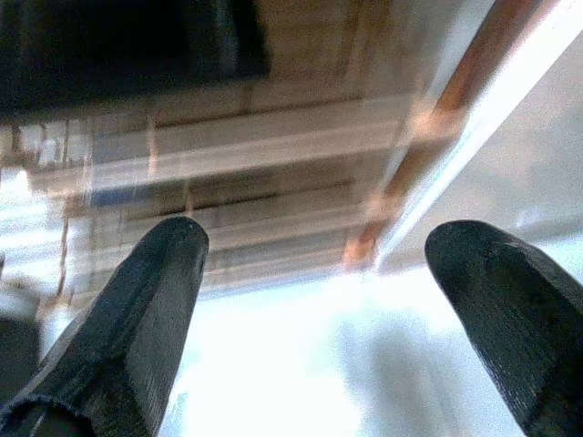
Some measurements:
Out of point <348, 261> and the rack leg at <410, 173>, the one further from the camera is point <348, 261>.
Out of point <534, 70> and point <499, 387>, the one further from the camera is point <534, 70>.
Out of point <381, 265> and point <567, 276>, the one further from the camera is point <381, 265>.
